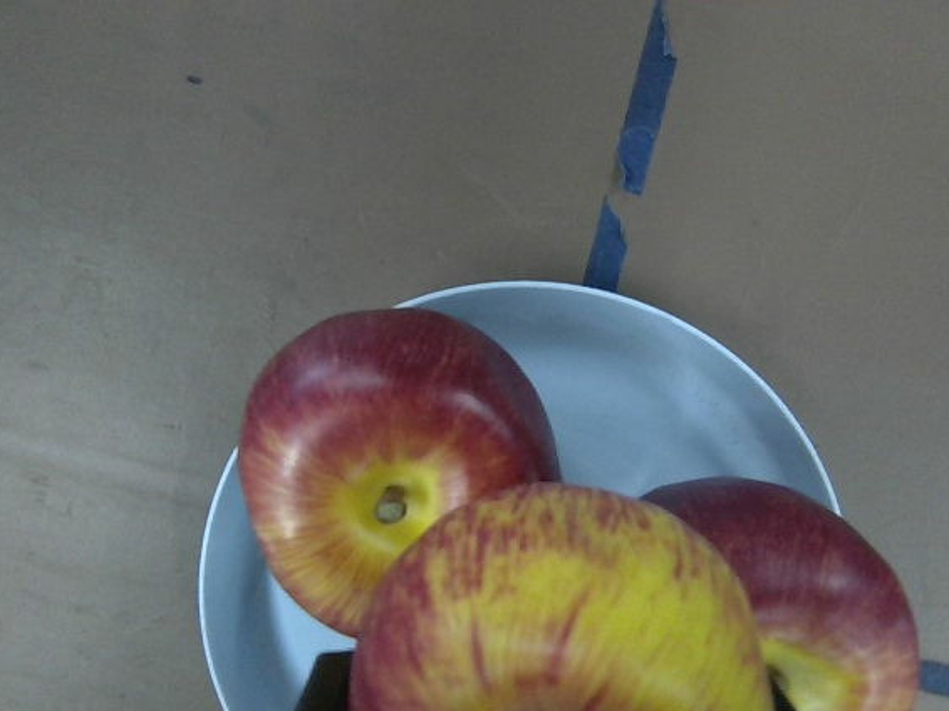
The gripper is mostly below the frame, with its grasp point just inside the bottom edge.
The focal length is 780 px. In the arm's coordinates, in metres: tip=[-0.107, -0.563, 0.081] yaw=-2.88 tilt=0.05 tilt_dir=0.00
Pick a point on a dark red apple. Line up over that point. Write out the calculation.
Dark red apple: at (830, 604)
Going straight down, the gripper lands at: (528, 572)
Gap right in the image: about 0.065 m
Gap up in the image: about 0.014 m (measured parallel to the ground, though from here the point appears below the landing spot)
Image right, in the arm's axes = (cos(yaw), sin(yaw)) = (cos(-2.88), sin(-2.88)) = (-0.966, -0.259)
Image up, in the arm's axes = (-sin(yaw), cos(yaw)) = (0.259, -0.966)
Move = gap right * image right + gap up * image up = 0.065 * (-0.966, -0.259) + 0.014 * (0.259, -0.966) = (-0.059, -0.030) m
New position = tip + move = (-0.107, -0.563) + (-0.059, -0.030) = (-0.166, -0.593) m
Length of the move = sqrt((-0.059)^2 + (-0.030)^2) = 0.066 m
Lined up to begin with (within 0.02 m)? 0.066 >= 0.02, so no
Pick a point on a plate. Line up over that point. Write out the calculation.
Plate: at (651, 406)
Going straight down, the gripper lands at: (528, 572)
Gap right in the image: about 0.037 m
Gap up in the image: about 0.051 m
Image right, in the arm's axes = (cos(yaw), sin(yaw)) = (cos(-2.88), sin(-2.88)) = (-0.966, -0.259)
Image up, in the arm's axes = (-sin(yaw), cos(yaw)) = (0.259, -0.966)
Move = gap right * image right + gap up * image up = 0.037 * (-0.966, -0.259) + 0.051 * (0.259, -0.966) = (-0.023, -0.059) m
New position = tip + move = (-0.107, -0.563) + (-0.023, -0.059) = (-0.130, -0.622) m
Length of the move = sqrt((-0.023)^2 + (-0.059)^2) = 0.063 m
Lined up to begin with (within 0.02 m)? 0.063 >= 0.02, so no
